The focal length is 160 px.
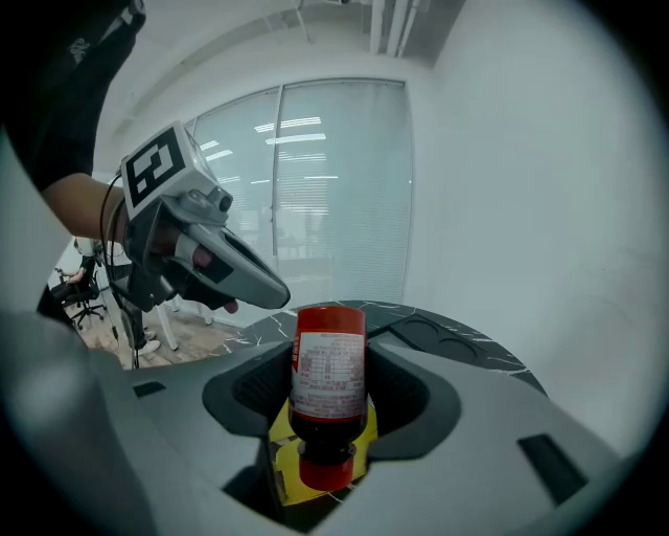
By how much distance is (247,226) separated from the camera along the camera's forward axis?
52.14 inches

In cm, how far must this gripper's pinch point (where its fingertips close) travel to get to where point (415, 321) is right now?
33.4

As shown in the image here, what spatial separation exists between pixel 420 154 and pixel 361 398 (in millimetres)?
1529

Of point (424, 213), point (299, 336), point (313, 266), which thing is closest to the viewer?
point (299, 336)

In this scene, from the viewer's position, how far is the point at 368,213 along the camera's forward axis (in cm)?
119.9

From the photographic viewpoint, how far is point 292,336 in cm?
41.2

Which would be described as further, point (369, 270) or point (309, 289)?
point (369, 270)

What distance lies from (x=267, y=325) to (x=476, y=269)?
950 mm

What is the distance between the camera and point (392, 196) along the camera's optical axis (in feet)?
3.78

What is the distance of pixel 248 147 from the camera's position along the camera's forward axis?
117.5 cm

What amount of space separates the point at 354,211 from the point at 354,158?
0.45 m

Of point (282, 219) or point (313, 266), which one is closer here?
point (313, 266)

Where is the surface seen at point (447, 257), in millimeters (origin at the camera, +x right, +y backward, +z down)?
(697, -842, -63)

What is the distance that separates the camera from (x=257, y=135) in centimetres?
114.5

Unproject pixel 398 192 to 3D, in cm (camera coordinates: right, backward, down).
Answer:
(51.8, -114.0, -60.1)

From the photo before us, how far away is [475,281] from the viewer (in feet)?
2.08

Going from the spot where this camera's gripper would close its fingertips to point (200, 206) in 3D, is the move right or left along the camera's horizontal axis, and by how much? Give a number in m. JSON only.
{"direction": "left", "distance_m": 0.100}

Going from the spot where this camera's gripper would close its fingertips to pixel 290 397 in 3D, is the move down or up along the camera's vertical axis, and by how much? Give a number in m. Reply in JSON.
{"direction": "down", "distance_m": 0.021}

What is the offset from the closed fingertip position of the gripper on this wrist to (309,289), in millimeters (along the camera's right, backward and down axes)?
(-134, -808, 77)

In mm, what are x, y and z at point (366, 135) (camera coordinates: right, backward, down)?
(270, -1074, -1094)

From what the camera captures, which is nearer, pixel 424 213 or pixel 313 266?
pixel 313 266

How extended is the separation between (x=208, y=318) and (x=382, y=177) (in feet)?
7.52

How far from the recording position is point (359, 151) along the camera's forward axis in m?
1.11

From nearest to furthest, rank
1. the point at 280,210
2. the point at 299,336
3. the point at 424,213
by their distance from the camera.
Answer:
the point at 299,336
the point at 424,213
the point at 280,210

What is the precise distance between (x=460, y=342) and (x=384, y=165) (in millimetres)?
1302

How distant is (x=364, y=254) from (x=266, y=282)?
118.7 centimetres

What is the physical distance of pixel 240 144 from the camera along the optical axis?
1177 millimetres
